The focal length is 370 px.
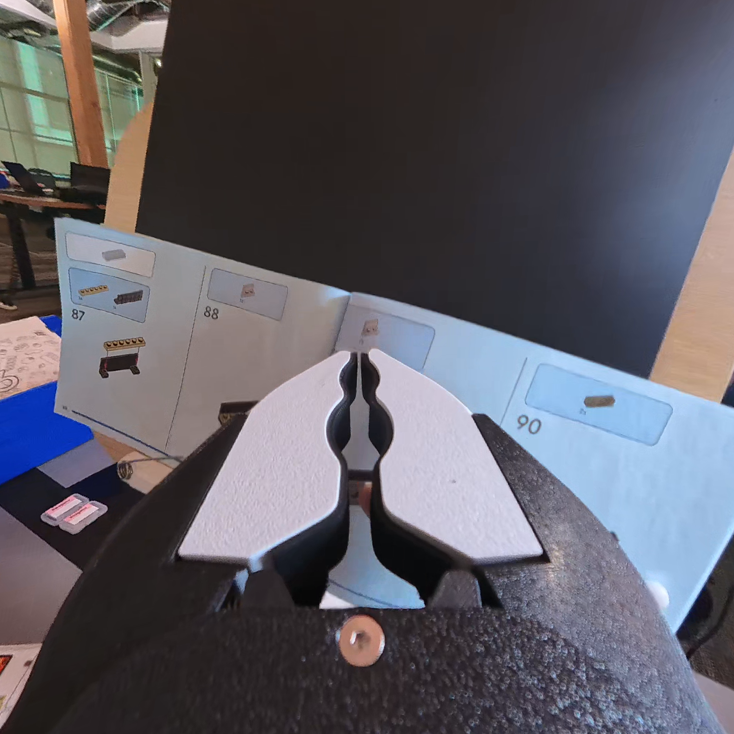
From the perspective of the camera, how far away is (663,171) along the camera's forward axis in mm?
146

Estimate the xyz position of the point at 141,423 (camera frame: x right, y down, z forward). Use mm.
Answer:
(-140, 35, 229)

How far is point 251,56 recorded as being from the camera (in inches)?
7.97

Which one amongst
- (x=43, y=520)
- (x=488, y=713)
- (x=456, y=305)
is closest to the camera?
(x=488, y=713)

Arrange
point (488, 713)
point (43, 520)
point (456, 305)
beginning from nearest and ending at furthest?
point (488, 713) < point (456, 305) < point (43, 520)

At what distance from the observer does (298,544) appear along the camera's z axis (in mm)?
65

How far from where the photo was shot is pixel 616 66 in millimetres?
150

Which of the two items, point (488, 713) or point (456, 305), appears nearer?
point (488, 713)

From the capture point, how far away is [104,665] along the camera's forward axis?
49 millimetres

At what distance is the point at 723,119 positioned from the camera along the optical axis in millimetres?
141

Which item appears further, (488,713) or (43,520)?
(43,520)

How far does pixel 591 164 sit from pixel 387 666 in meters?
0.181

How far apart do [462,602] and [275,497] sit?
38 mm

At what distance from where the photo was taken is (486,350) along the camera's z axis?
0.469 feet

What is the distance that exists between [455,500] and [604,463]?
106 millimetres

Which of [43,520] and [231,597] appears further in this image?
[43,520]

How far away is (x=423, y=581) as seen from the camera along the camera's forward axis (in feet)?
0.233

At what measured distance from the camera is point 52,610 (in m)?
0.287

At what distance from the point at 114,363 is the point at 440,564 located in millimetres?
243

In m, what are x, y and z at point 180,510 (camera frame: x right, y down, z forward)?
(-0.035, 0.028, 0.070)

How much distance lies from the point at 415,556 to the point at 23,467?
0.523m

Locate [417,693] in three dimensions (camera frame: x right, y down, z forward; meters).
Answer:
(0.006, 0.039, 0.044)

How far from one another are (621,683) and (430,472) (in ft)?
0.136
